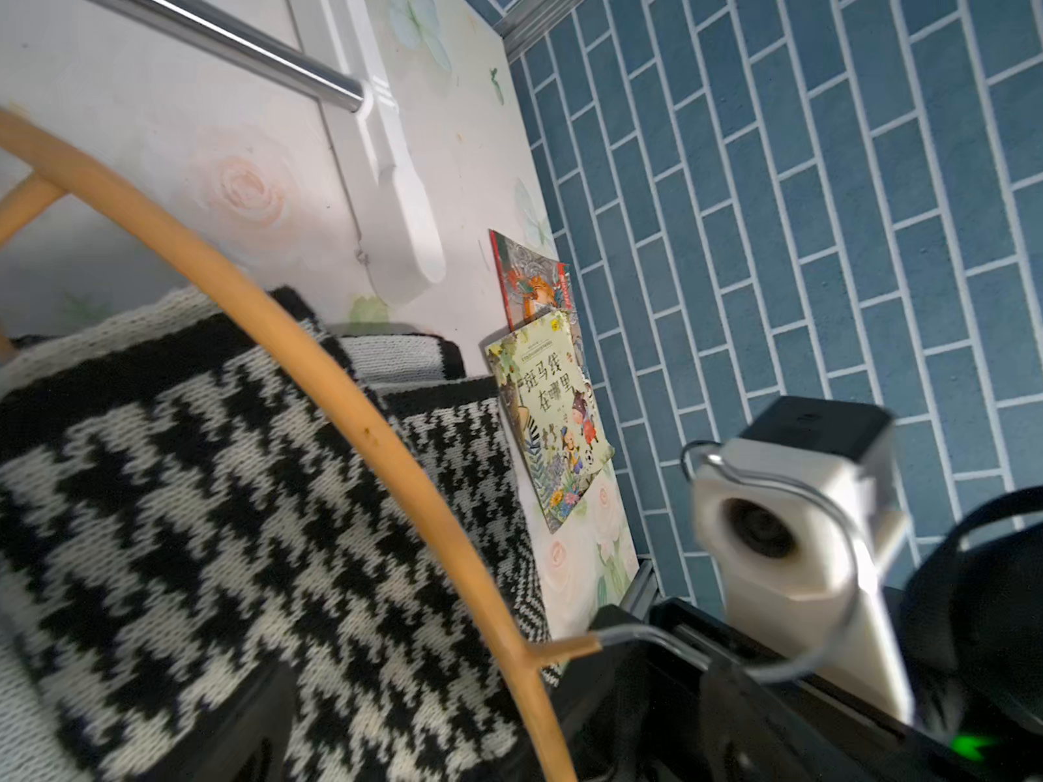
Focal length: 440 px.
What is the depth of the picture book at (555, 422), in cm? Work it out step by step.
True size ≈ 18.5 cm
Opposite edges: (523, 326), (581, 497)
Apparent size = sqrt((581 - 523)^2 + (497 - 326)^2) = 181 px
Distance = focal length * true size / apparent size = 440 * 18.5 / 181 = 45.0 cm
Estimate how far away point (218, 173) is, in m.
0.228
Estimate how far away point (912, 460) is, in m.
0.478
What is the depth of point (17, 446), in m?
0.110
